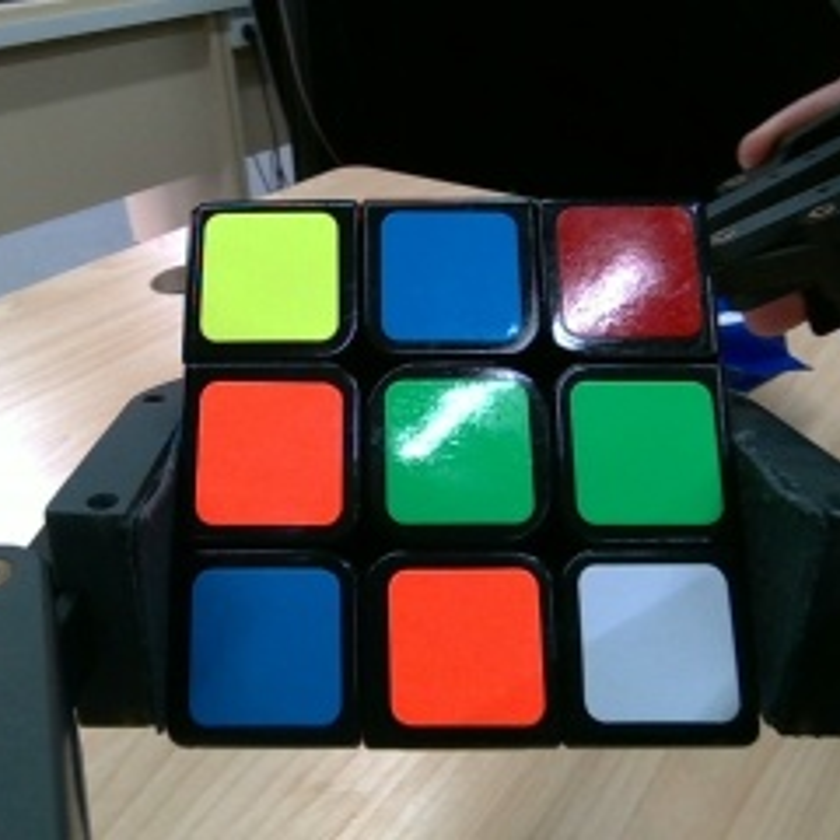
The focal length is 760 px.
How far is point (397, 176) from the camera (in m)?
0.654
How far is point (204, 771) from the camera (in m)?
0.209
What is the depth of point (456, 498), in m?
0.086
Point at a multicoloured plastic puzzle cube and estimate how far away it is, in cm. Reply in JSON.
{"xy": [456, 463], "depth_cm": 8.7}
